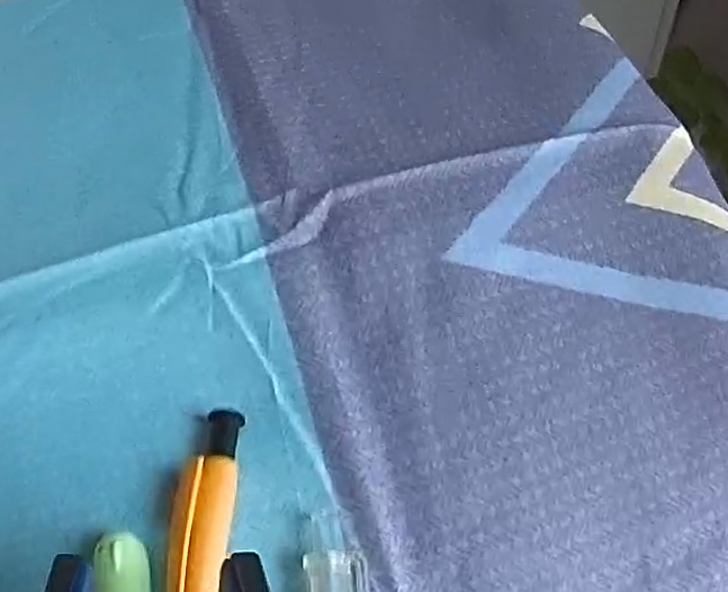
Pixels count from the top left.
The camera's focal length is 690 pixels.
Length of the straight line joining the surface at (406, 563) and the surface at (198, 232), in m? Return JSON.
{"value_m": 0.109}

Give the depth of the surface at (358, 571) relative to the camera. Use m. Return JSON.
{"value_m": 0.152}

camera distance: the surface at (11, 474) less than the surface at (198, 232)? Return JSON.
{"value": true}

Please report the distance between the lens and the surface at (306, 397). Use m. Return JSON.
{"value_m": 0.175}

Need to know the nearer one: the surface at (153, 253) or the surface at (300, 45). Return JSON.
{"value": "surface at (153, 253)"}

